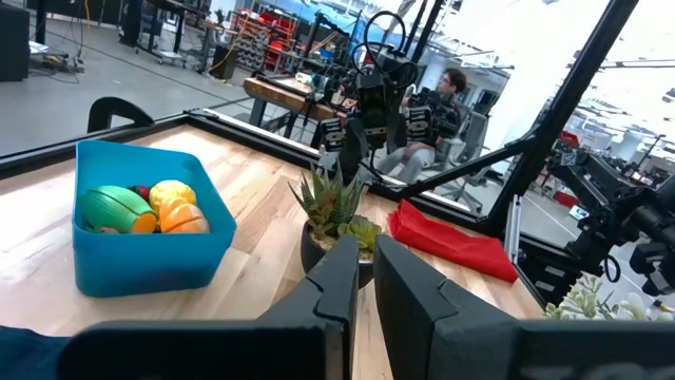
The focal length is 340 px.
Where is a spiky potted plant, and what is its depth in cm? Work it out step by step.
Position in the image: (329, 201)
Opposite edges: (302, 232), (363, 223)
Size in the image = sqrt((363 - 302)^2 + (232 - 223)^2) = 62 px
Actual size ≈ 7.1 cm
Distance = focal length * actual size / size in the image = 340 * 7.1 / 62 = 38.9 cm
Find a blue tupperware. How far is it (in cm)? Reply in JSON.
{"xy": [128, 264], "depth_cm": 27.0}
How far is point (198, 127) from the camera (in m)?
0.755
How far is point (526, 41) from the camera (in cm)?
394.4
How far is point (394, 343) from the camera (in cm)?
8.1
